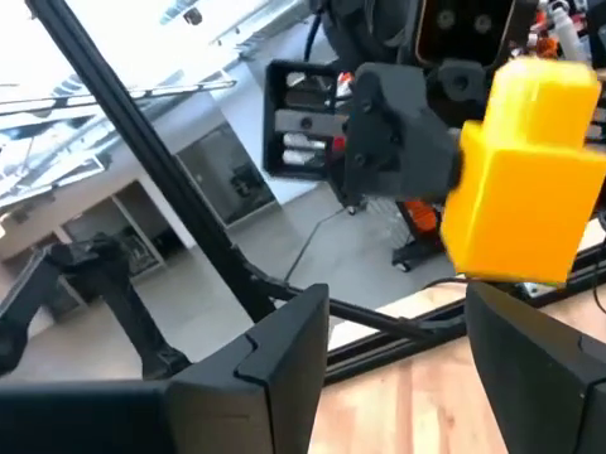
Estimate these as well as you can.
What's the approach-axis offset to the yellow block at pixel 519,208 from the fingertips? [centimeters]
0.8 centimeters.
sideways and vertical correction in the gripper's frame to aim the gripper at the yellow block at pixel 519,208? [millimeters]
Right by 33 millimeters, up by 23 millimeters.
